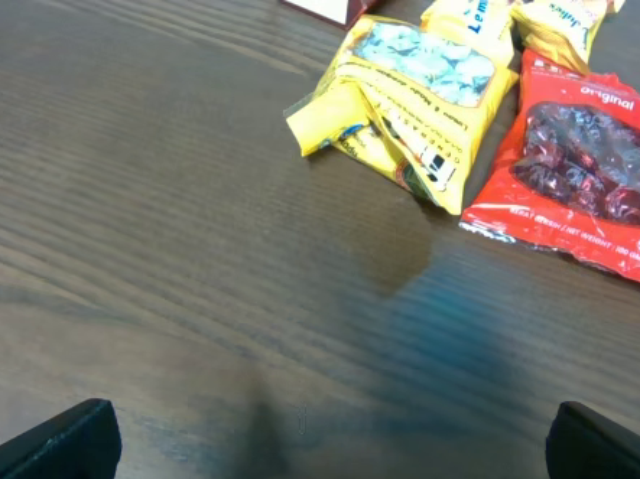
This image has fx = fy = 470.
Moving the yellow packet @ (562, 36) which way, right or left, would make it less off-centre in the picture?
left
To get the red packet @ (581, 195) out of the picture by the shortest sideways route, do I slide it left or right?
right
